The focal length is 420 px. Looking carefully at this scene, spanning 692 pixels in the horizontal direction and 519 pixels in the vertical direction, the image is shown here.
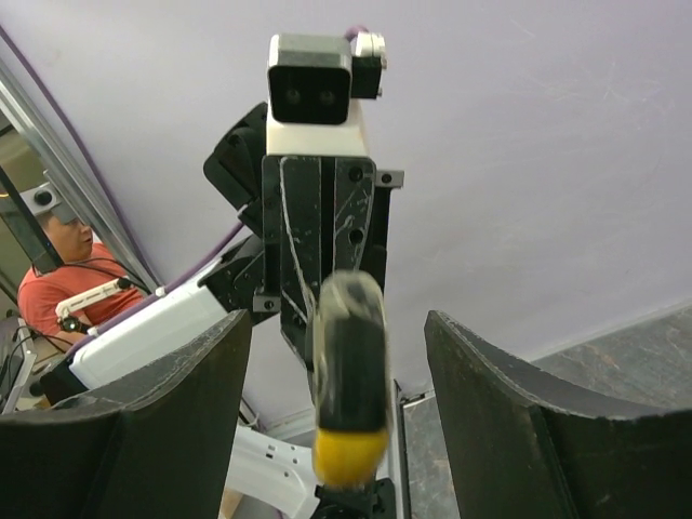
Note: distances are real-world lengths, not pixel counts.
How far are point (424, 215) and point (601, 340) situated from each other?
33.5 centimetres

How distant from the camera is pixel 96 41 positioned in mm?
601

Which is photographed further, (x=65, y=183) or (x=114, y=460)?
(x=65, y=183)

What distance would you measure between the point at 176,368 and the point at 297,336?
0.441 ft

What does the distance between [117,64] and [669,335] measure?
0.891 meters

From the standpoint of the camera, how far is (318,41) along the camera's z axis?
21.4 cm

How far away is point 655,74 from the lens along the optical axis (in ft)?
1.864

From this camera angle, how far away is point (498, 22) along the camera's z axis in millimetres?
556

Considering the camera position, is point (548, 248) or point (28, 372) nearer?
point (28, 372)

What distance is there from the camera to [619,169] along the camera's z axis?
0.621 metres

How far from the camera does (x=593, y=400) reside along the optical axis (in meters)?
0.073

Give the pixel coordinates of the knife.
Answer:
[349,357]

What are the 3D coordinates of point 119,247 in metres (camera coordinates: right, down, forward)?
(-0.379, -0.023, 0.708)

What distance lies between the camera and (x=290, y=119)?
0.231m

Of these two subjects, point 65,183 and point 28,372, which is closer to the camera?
point 28,372

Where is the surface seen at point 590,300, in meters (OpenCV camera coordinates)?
(0.417, 0.067, 0.708)

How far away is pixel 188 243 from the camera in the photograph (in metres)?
0.719

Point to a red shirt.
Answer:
(71,276)

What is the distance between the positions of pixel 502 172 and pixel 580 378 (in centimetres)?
32.3
